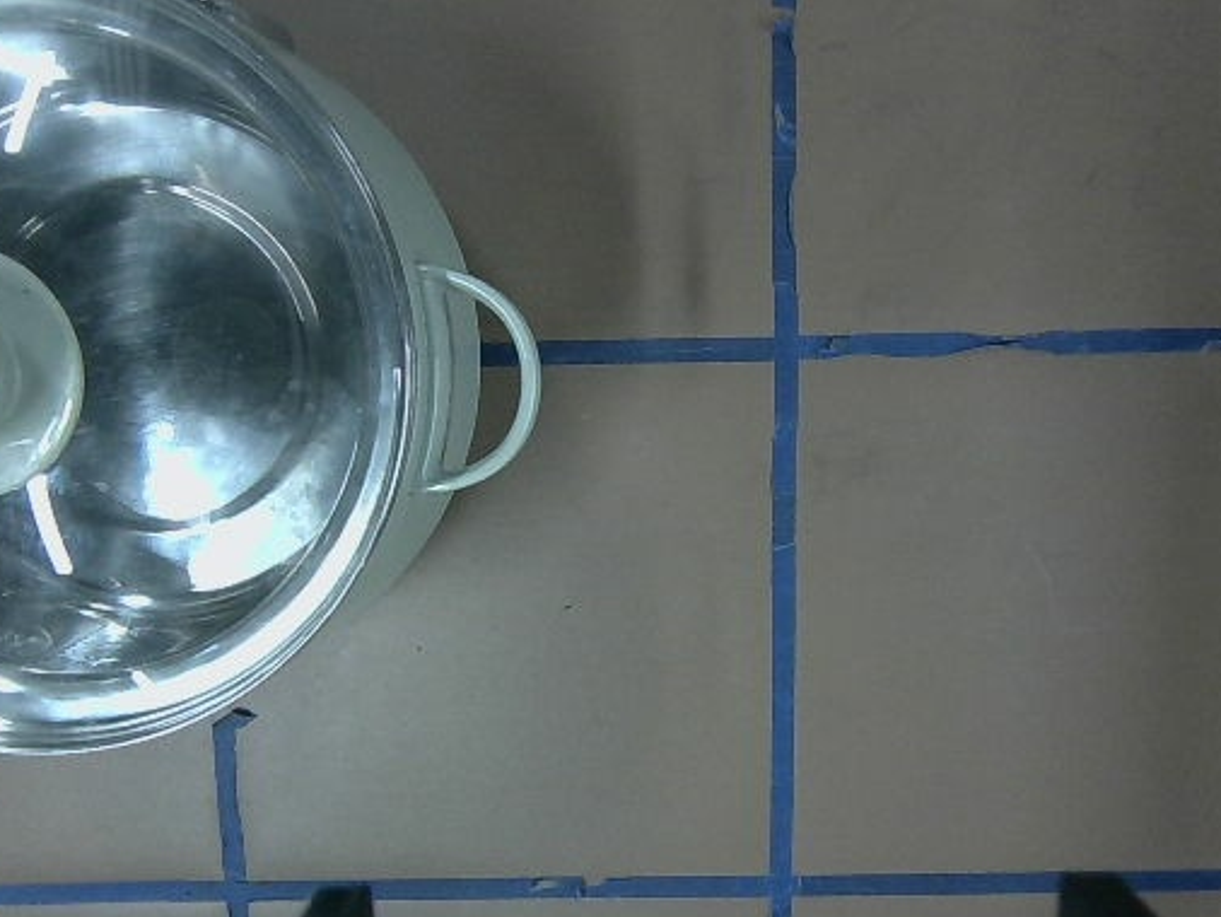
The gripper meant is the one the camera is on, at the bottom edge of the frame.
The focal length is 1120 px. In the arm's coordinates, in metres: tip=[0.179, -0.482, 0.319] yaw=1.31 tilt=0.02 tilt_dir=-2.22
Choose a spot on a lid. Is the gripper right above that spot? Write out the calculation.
Lid: pixel (66, 114)
Spot straight below the gripper: (672, 571)
Offset right in the image ≈ -0.203 m
Offset up in the image ≈ 0.174 m
Image right, in the arm's axes = (cos(yaw), sin(yaw)) = (cos(1.31), sin(1.31)) = (0.258, 0.966)
Image up, in the arm's axes = (-sin(yaw), cos(yaw)) = (-0.966, 0.258)
Move = offset right · image right + offset up · image up = -0.203 · (0.258, 0.966) + 0.174 · (-0.966, 0.258) = (-0.220, -0.151) m
Target = tip + move = (0.179, -0.482) + (-0.220, -0.151) = (-0.041, -0.633) m
Length of the move = √((-0.220)² + (-0.151)²) = 0.267 m
Lined up (within 0.02 m)? 0.267 ≥ 0.02, so no
